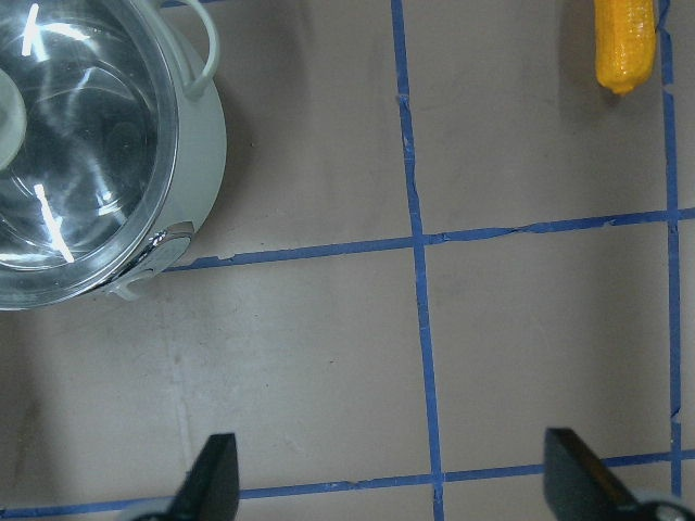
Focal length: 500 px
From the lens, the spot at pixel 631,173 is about 0.458 m away.
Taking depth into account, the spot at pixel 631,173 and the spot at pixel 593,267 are 0.092 m apart.
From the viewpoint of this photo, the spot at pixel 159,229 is 0.356 m away.
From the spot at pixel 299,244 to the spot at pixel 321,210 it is 0.039 m.
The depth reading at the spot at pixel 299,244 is 0.472 m.
